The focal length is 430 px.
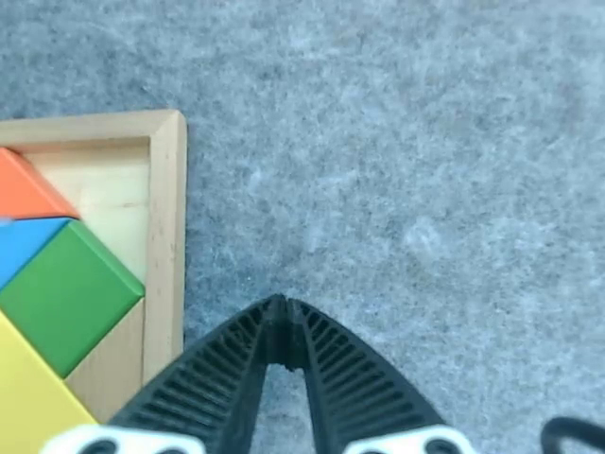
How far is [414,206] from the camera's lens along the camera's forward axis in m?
0.14

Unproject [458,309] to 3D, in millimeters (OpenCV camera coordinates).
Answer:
(45, 26, 133)

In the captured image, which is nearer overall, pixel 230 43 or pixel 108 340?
pixel 108 340

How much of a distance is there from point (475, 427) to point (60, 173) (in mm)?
158

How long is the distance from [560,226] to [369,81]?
0.08 meters

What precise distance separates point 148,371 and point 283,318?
0.05 meters

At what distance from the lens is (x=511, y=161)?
13.8 centimetres

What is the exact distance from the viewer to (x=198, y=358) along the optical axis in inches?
3.64

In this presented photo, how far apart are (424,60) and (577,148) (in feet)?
0.19

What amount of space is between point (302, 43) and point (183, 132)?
0.05 metres

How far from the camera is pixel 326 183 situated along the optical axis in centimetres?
14.2

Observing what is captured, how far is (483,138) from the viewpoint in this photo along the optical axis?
140 mm

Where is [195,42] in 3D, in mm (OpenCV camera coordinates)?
(-43, -67, 155)

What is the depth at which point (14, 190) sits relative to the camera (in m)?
0.14

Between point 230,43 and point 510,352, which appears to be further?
point 230,43

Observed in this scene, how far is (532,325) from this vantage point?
0.428 feet

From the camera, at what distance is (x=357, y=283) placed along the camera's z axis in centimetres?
13.7

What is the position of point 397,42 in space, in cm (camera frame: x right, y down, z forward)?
(2.9, -6.4, 14.8)

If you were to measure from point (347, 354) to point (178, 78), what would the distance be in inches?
4.48

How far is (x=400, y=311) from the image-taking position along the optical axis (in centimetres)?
13.4
